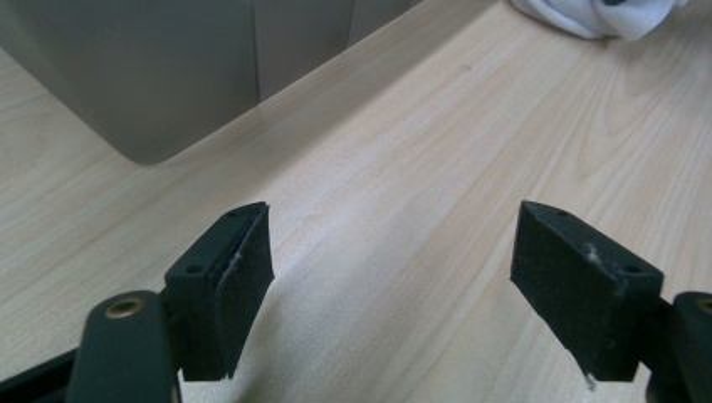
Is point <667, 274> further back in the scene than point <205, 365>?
yep

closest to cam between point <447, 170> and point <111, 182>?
point <111, 182>

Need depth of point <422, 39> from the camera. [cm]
21.0 cm

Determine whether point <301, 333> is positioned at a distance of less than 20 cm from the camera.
yep

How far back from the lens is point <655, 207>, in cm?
17.2 cm

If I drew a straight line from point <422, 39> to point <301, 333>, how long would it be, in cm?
17.4 cm

